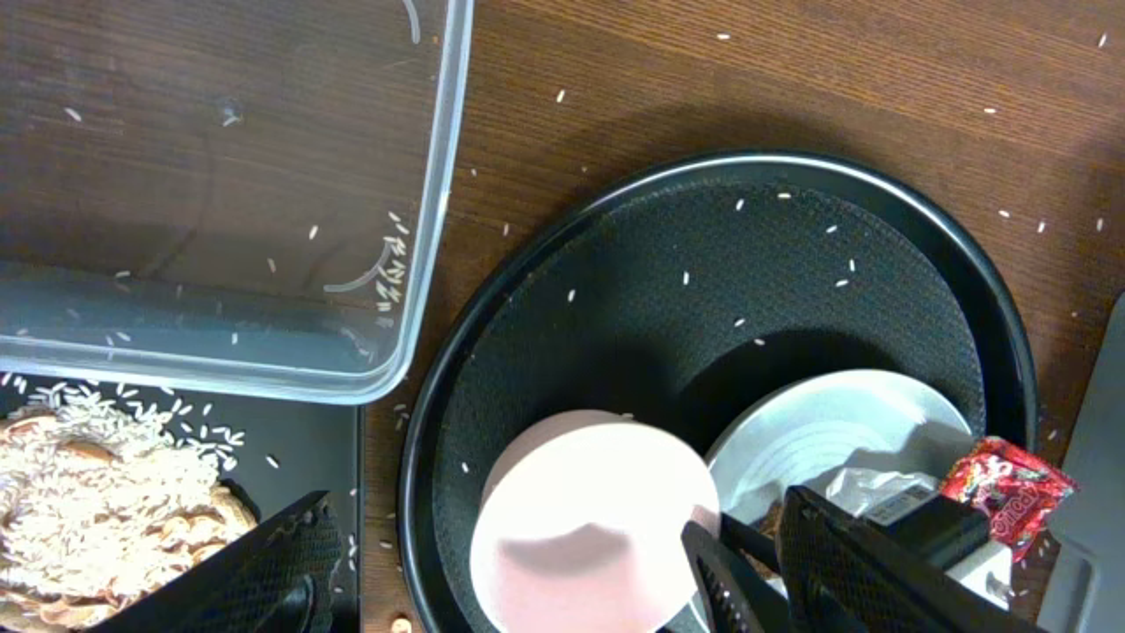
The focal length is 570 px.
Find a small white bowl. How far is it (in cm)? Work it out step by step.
Position in the image: (600, 484)
Edge pixels: (479, 522), (718, 522)
Size in pixels = 718 - 479 = 239 px
True size ≈ 11.4 cm
Depth = focal length × true size / size in pixels = 570 × 11.4 / 239 = 27.2 cm
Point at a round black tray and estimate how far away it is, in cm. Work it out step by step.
Position in the image: (674, 305)
Edge pixels: (405, 456), (987, 257)
Size in pixels = √((987 - 405)² + (456 - 257)²) = 615 px
True size ≈ 32.1 cm
Depth = focal length × true size / size in pixels = 570 × 32.1 / 615 = 29.8 cm
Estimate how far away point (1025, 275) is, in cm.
33.8
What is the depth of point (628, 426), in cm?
25.8
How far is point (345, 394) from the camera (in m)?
0.183
